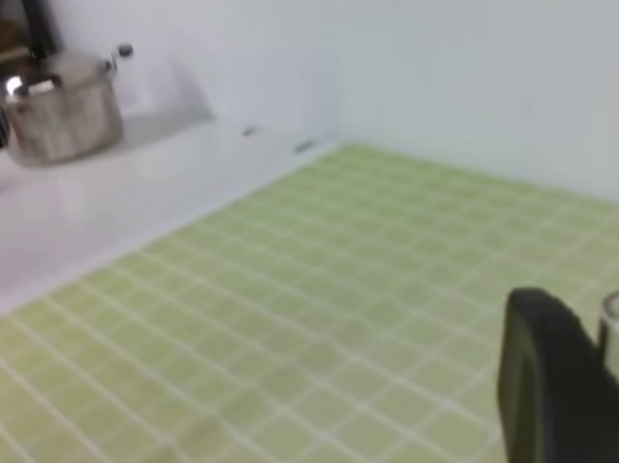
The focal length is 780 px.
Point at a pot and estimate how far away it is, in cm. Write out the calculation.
Pixel: (57, 115)
Opposite edges: (52, 57), (86, 153)
Size in the image = √((86 − 52)² + (153 − 57)²) = 102 px
Physical size ≈ 18.0 cm
Distance from the camera = focal length × physical size ÷ size in the image = 780 × 18.0 ÷ 102 = 137.6 cm
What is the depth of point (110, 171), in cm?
119.9
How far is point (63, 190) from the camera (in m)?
1.15
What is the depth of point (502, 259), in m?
0.74
